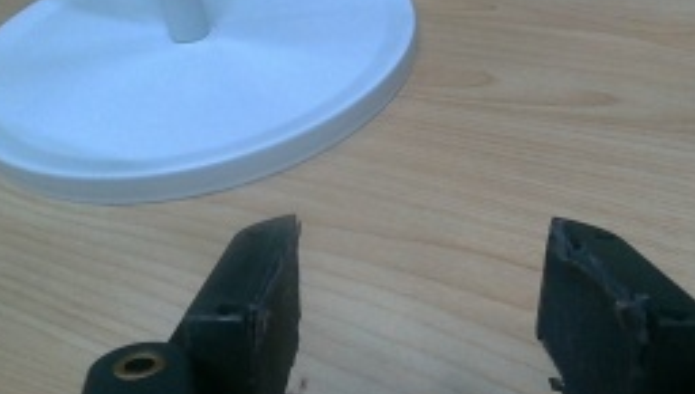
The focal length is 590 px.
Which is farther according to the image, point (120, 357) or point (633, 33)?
point (633, 33)

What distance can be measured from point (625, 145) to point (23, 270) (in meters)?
0.215

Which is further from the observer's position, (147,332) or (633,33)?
(633,33)

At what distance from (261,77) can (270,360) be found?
0.620ft

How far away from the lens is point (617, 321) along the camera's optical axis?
0.074 metres

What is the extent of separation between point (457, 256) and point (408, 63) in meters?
0.108

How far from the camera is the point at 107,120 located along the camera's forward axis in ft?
0.794

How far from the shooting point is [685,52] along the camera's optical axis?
255 mm

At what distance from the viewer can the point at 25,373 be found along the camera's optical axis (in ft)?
0.549

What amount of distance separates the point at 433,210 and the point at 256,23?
0.146 m

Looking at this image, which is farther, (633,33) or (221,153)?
(633,33)

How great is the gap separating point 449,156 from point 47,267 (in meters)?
0.145

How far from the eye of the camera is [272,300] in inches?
3.20

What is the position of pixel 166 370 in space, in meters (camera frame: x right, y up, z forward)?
(-0.021, -0.020, 0.068)

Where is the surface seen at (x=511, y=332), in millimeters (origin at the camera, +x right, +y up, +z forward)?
(46, -38, 161)

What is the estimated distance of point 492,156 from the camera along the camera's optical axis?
0.711 feet

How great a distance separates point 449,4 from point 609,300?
0.258 metres

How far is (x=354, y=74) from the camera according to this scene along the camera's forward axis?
246 mm

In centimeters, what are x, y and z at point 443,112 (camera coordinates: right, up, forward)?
(3.9, 3.3, 23.9)

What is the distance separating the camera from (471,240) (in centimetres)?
18.8

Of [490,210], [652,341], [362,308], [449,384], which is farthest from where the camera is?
[490,210]

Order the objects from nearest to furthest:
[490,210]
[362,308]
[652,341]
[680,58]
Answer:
[652,341] → [362,308] → [490,210] → [680,58]

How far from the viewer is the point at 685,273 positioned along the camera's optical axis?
0.557 ft
